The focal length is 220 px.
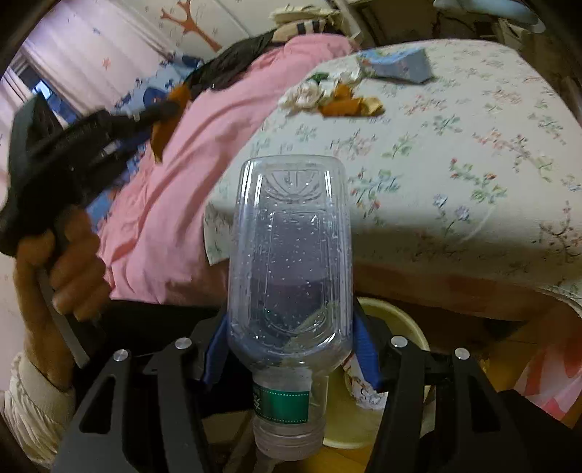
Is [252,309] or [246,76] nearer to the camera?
[252,309]

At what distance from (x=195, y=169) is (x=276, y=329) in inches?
13.07

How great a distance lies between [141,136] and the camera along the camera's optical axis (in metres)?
0.141

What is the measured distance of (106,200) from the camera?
101.3 centimetres

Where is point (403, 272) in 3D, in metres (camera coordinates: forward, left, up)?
(0.232, -0.129, -0.032)

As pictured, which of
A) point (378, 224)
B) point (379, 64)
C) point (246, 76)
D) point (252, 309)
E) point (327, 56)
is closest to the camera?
point (252, 309)

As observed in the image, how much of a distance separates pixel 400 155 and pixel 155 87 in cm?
169.3

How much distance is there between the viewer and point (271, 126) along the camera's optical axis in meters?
0.336

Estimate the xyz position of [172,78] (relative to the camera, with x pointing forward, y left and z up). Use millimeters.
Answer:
(1092, 846, 1185)

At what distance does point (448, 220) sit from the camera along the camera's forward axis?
0.384 ft

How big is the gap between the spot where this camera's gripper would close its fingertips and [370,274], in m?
0.200

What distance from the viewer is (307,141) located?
25.0cm

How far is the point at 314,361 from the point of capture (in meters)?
0.087

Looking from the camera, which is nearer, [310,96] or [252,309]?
[252,309]

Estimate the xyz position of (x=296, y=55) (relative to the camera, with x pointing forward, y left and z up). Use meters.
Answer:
(0.524, -0.018, 0.600)

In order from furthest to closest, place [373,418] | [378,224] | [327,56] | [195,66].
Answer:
[195,66], [327,56], [373,418], [378,224]

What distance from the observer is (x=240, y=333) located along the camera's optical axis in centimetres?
9.2

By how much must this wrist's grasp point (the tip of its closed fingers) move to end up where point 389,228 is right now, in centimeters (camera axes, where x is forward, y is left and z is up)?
(2.0, -6.9, 4.8)

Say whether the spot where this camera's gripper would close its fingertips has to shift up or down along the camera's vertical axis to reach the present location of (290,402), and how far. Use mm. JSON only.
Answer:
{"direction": "down", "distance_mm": 36}

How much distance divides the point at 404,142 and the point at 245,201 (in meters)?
0.153

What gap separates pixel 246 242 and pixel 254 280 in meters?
0.018

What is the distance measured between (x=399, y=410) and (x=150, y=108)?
0.212m

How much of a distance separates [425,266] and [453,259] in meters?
0.029

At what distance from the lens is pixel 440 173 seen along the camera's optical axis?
0.130 metres

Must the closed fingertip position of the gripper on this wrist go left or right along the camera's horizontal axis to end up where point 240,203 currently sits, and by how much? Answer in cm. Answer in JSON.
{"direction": "left", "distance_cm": 2.6}

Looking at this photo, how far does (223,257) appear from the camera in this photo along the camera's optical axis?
1.046 feet

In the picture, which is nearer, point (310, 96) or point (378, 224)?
point (378, 224)
